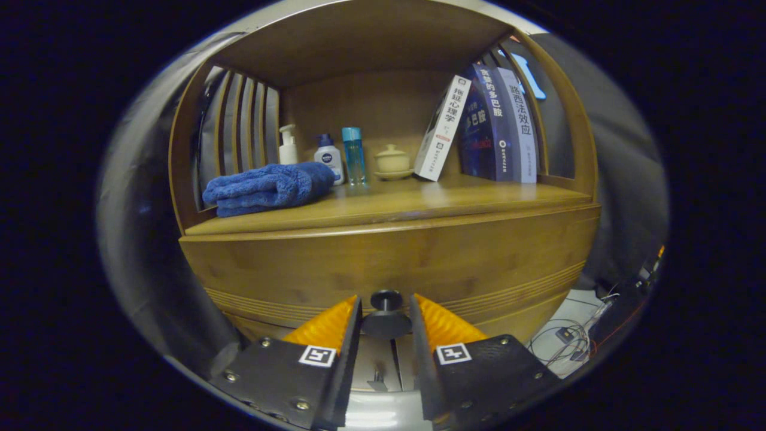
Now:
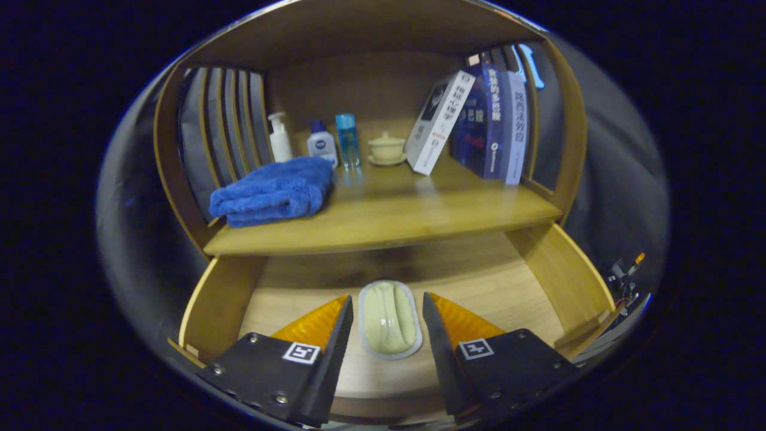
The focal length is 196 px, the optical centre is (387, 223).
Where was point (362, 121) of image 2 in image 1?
[370, 138]
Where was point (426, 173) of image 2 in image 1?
[433, 179]
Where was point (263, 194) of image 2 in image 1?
[253, 178]
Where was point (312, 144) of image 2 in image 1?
[318, 157]
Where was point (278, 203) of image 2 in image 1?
[265, 186]
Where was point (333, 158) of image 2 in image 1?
[339, 172]
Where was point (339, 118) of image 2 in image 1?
[345, 131]
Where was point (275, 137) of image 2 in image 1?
[284, 148]
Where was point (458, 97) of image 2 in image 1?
[457, 99]
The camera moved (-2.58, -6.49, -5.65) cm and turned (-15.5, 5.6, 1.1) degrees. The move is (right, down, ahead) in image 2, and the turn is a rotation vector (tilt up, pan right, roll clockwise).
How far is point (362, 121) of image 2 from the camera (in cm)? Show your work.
In image 1: (370, 138)
Lens distortion: too large to triangulate
Depth ~ 42.3 cm
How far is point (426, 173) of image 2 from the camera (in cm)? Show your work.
In image 1: (433, 179)
Lens distortion: too large to triangulate
Depth ~ 34.4 cm
